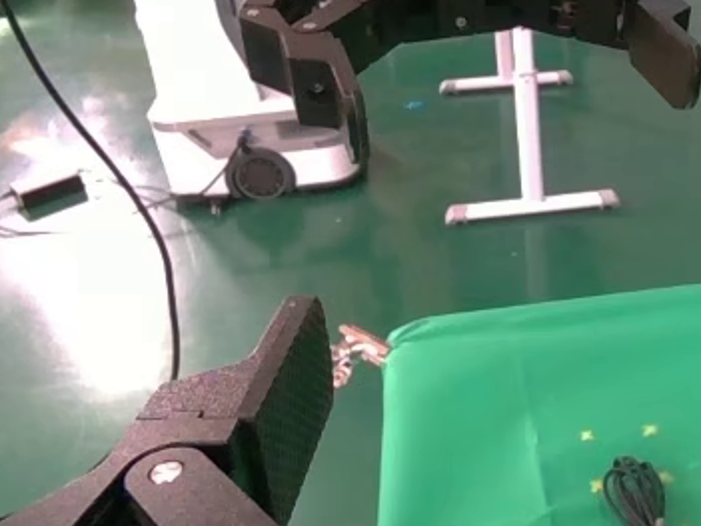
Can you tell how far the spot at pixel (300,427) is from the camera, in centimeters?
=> Approximately 13.4 centimeters
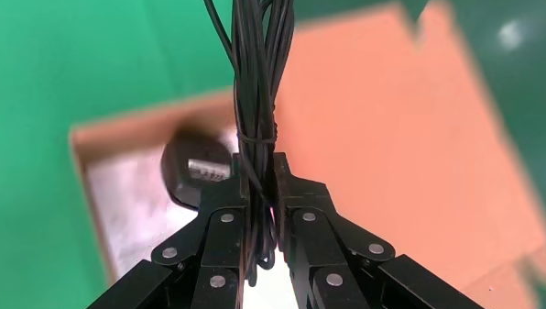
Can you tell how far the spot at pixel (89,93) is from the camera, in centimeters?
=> Approximately 33.1 centimeters
